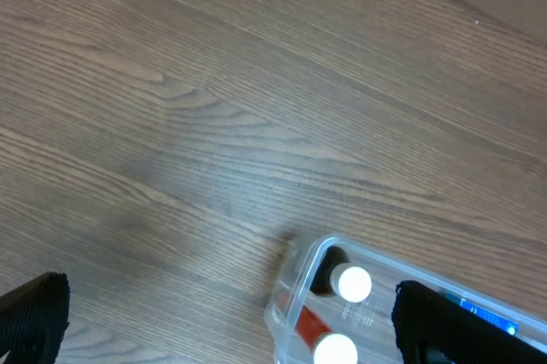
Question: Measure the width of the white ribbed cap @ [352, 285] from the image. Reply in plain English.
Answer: I'd put it at 1.4 in.

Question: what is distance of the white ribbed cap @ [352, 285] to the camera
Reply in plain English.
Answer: Depth: 11.9 in.

